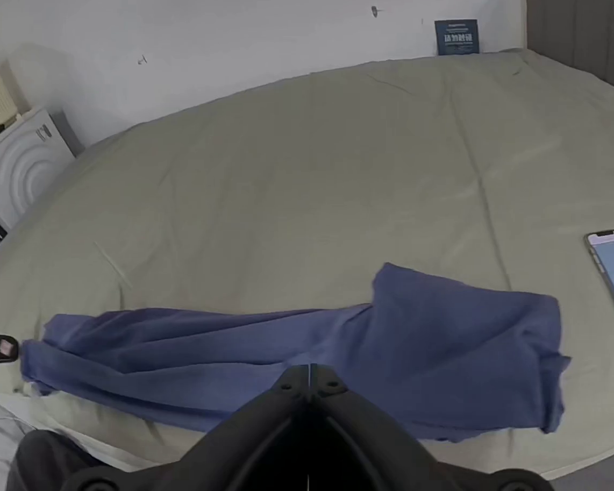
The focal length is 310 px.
The distance between the camera and the spot at pixel (392, 371) comes out to 24.0 centimeters.
In this image, the depth of the spot at pixel (556, 198) is roughly 32.9 centimeters.
The real-world distance between the spot at pixel (205, 111) and the spot at pixel (392, 371) is approximately 102.5 centimeters.
Between the spot at pixel (457, 1) and the spot at pixel (131, 235), the greater distance from the camera belongs to the spot at pixel (457, 1).
The range from the camera to the spot at pixel (469, 198) is 37.3 centimeters.
From the look of it, the spot at pixel (205, 111) is 96.9 centimeters from the camera.
The spot at pixel (564, 183) is at a depth of 33.8 centimeters.
